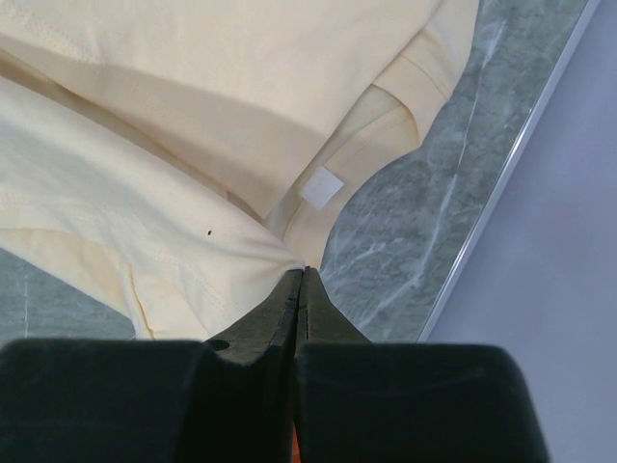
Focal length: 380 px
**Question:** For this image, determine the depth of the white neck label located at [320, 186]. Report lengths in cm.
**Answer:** 24.9

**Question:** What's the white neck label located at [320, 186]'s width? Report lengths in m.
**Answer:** 0.020

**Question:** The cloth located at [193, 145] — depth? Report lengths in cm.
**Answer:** 22.9

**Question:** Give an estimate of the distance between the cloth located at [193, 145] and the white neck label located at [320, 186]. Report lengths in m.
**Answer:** 0.083

